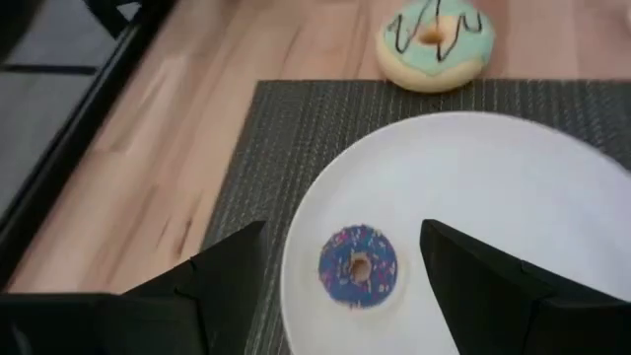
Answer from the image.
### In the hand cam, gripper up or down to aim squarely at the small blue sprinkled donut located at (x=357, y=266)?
Down

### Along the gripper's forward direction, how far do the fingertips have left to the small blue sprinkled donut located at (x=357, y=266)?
2.1 inches

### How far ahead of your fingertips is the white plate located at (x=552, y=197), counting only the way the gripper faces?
2.9 inches

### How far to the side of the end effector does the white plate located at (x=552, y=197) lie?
Right: 4.9 inches

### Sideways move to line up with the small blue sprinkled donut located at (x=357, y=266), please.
Right: 0.5 inches

